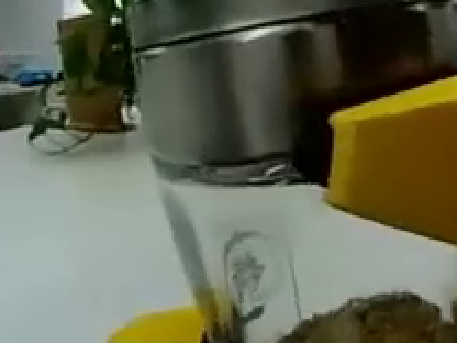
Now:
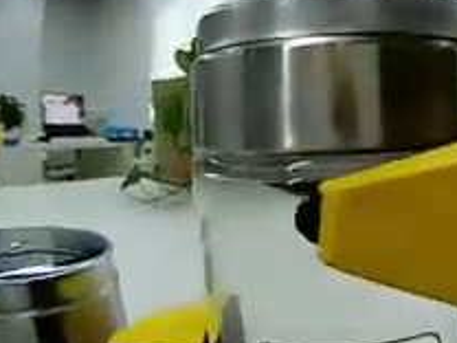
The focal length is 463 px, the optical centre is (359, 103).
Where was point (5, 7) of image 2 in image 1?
out of view
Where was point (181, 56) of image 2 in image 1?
out of view
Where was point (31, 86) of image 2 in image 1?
out of view
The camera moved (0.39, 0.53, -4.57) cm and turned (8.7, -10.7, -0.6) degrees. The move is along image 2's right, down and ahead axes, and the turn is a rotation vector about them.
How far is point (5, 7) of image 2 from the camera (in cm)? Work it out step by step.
In image 1: out of view, so can't triangulate
Depth ~ 374.2 cm
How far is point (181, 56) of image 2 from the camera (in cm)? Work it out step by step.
In image 1: out of view, so can't triangulate
Depth ~ 88.9 cm
